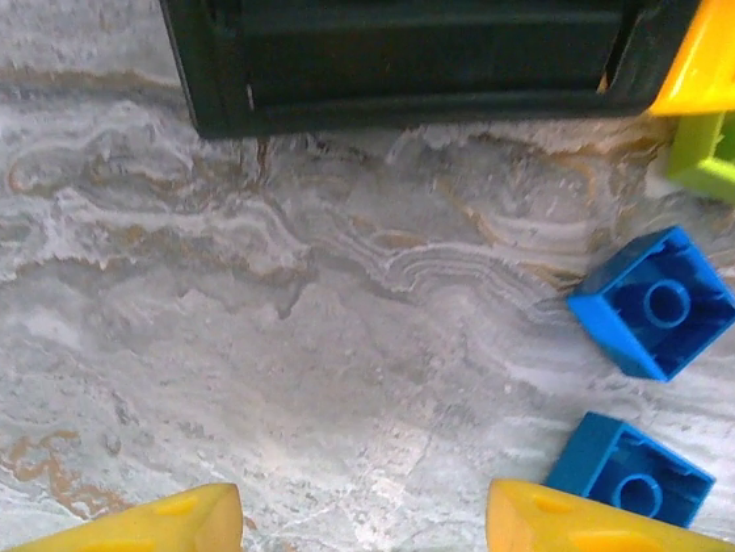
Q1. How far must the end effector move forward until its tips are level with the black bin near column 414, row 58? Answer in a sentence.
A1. The forward offset of the black bin near column 414, row 58 from the gripper's fingertips along the gripper's pointing direction is 0.070 metres.

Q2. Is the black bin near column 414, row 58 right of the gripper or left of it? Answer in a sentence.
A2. The black bin near column 414, row 58 lies to the gripper's right.

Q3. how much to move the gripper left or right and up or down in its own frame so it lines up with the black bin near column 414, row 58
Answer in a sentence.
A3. The alignment correction needed for the black bin near column 414, row 58 in gripper coordinates is 0.012 metres right and 0.074 metres up.

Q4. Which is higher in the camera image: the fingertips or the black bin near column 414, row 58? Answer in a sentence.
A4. The black bin near column 414, row 58 is higher in the camera image.

